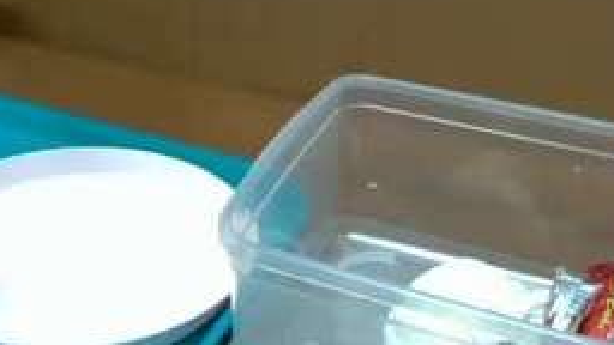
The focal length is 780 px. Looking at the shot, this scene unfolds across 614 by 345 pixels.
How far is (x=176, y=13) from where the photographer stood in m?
0.670

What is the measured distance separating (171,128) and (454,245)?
9.85 inches

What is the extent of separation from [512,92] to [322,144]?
10.61 inches

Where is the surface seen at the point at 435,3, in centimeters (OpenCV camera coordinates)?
(9.8, -13.0, 59.2)

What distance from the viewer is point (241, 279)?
302mm

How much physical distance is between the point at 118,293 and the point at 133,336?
0.171 ft

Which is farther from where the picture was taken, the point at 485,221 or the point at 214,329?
the point at 485,221

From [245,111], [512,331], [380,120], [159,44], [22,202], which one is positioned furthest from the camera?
[159,44]

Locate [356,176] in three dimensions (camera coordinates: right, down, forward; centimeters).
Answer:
(2.7, 0.2, 43.4)

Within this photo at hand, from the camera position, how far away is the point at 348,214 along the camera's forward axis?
450mm

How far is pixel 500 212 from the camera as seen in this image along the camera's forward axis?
0.428 m

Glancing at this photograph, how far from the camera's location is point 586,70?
0.577 meters

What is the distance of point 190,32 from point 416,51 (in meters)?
0.199

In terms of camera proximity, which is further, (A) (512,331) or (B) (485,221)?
(B) (485,221)

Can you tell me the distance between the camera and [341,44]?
633 millimetres

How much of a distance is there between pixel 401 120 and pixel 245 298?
152 mm

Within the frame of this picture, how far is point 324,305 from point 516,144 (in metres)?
0.167

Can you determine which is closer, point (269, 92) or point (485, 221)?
point (485, 221)

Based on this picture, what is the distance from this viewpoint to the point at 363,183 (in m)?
0.440

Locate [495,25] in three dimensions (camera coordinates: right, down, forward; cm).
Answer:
(14.2, -11.2, 58.4)

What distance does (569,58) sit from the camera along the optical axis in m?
0.577

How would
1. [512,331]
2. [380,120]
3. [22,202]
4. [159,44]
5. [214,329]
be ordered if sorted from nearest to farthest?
[512,331], [214,329], [380,120], [22,202], [159,44]

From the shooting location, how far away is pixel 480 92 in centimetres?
61.2
